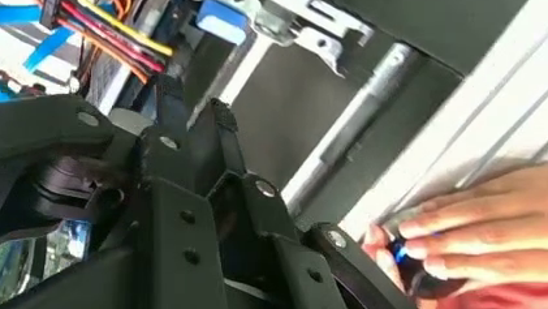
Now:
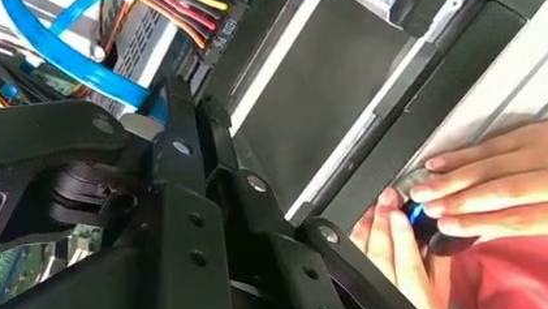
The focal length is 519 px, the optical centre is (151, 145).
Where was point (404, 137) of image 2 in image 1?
[349, 184]
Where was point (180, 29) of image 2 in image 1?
[131, 72]
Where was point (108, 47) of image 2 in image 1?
[84, 78]
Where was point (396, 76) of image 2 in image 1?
[340, 125]
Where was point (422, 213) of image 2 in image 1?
[407, 253]
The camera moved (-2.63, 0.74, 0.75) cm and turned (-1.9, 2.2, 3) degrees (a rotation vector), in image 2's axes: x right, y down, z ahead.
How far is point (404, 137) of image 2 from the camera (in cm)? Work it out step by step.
In image 1: (349, 184)
Lens distortion: small
Corrected for the turn = (349, 184) rotated by (1.9, -2.2, -3) degrees = (327, 157)
Disparity in x = 327 - 404 = -77 px
Pixels from centre = 327 - 151 = 176 px
Depth = (focal length * move right - pixels from centre * move ahead) / disparity = (519 * (-2.63) - 176 * 0.75) / (-77) = (-1364.97 - 132) / (-77) = -1496.97 / (-77) = 19.4 cm
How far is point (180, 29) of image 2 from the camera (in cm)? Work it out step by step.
In image 1: (131, 72)
Lens distortion: small
Corrected for the turn = (131, 72) rotated by (1.9, -2.2, -3) degrees = (107, 56)
Disparity in x = 107 - 180 = -73 px
Pixels from centre = 107 - 151 = -44 px
Depth = (focal length * move right - pixels from centre * move ahead) / disparity = (519 * (-2.63) - (-44) * 0.75) / (-73) = (-1364.97 - (-33)) / (-73) = -1331.97 / (-73) = 18.2 cm
